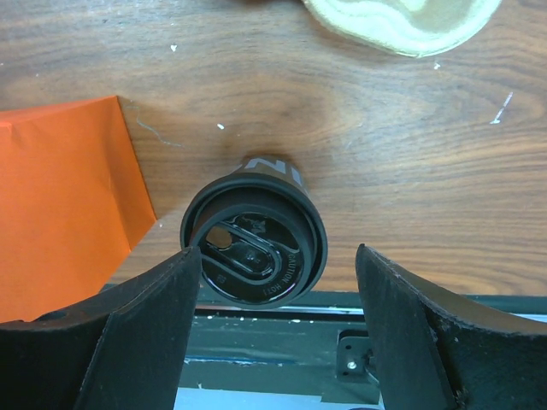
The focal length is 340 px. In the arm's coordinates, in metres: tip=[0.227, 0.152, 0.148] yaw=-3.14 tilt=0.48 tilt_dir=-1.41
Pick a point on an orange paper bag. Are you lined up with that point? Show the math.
Orange paper bag: at (77, 211)
Where the gripper would land: (282, 220)
Error right in the image ~ -0.127 m
Error up in the image ~ -0.006 m (measured in the arm's xy plane; from this camera angle, the point appears above the landing spot)
Image right, in the arm's axes = (cos(yaw), sin(yaw)) = (cos(-3.14), sin(-3.14)) = (-1.000, -0.002)
Image up, in the arm's axes = (-sin(yaw), cos(yaw)) = (0.002, -1.000)
Move = error right * image right + error up * image up = -0.127 * (-1.000, -0.002) + (-0.006) * (0.002, -1.000) = (0.127, 0.006) m
Target = tip + move = (0.227, 0.152) + (0.127, 0.006) = (0.354, 0.158) m
Length of the move = sqrt(0.127**2 + 0.006**2) = 0.127 m
Lined up (within 0.02 m)? 0.127 >= 0.02, so no
